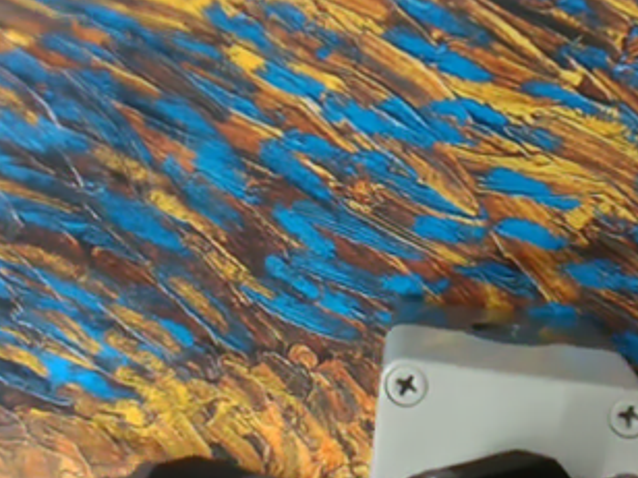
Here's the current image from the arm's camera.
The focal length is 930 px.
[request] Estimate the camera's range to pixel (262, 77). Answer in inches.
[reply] About 13.0 in
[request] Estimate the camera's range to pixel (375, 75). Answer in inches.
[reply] About 12.8 in
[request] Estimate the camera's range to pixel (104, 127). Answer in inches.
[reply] About 13.4 in
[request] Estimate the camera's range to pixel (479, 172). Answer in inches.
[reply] About 12.8 in
